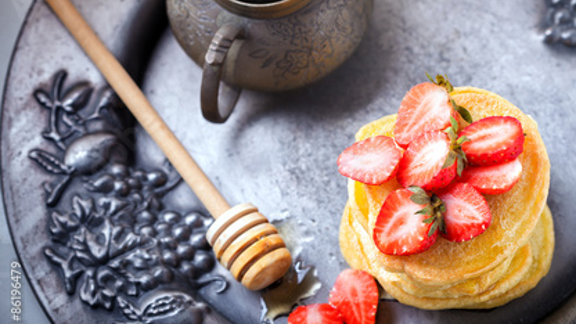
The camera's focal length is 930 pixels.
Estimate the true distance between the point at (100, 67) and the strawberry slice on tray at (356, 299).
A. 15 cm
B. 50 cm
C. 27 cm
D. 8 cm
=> A.
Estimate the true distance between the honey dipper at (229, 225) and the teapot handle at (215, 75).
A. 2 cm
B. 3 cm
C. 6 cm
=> C.
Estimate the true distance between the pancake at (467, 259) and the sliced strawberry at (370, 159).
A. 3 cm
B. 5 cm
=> B.
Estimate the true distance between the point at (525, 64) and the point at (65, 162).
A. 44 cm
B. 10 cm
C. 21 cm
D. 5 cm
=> C.
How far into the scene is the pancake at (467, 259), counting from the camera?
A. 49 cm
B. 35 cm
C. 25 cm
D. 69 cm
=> B.
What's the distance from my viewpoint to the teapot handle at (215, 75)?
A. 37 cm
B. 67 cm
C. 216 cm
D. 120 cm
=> A.
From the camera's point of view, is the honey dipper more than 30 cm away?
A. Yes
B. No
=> A.
